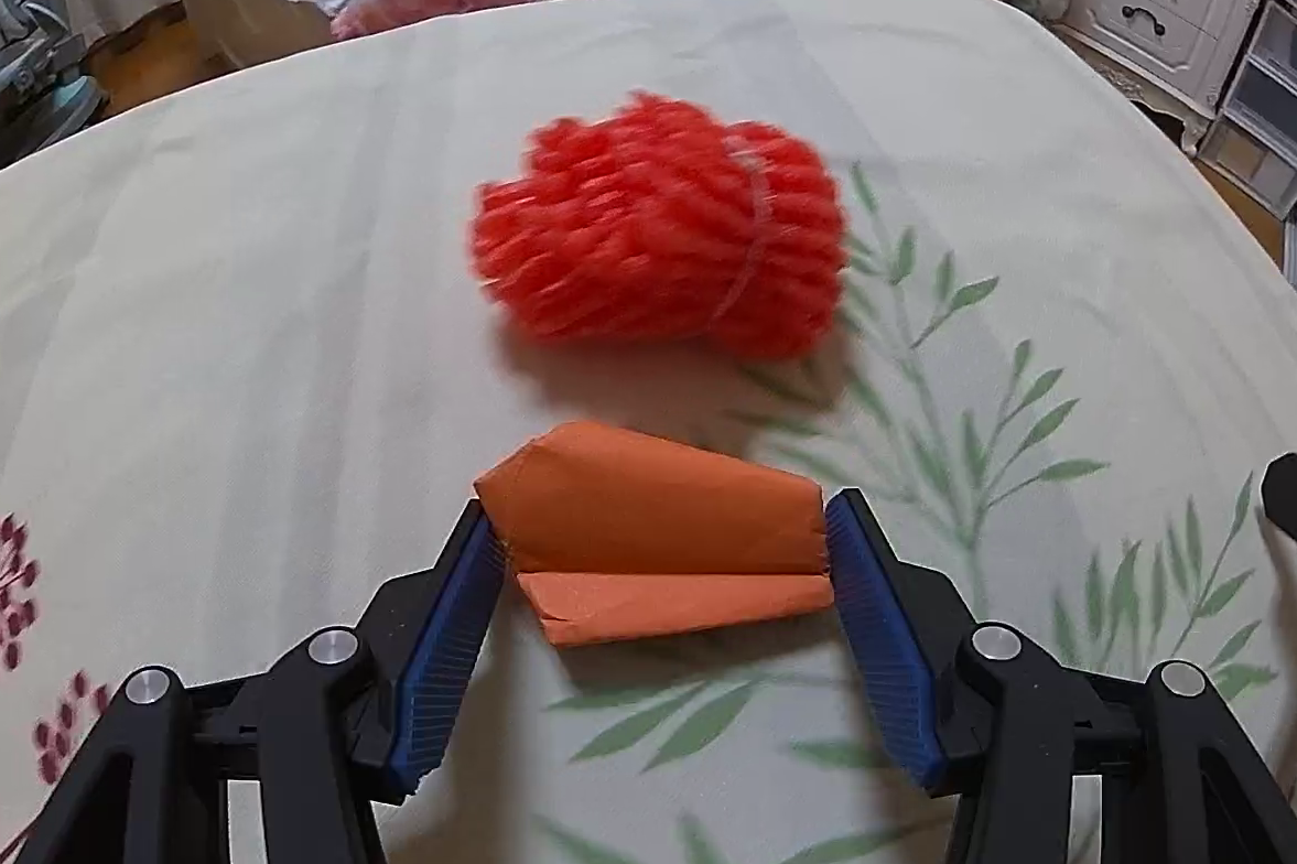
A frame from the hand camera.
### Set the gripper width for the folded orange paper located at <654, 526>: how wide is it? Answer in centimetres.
3.4 cm.

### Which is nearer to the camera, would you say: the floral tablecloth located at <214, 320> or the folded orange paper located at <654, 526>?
The folded orange paper.

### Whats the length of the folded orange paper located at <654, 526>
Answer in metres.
0.054 m.

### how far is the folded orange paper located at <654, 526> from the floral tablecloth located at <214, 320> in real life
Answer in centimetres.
14.3 cm.

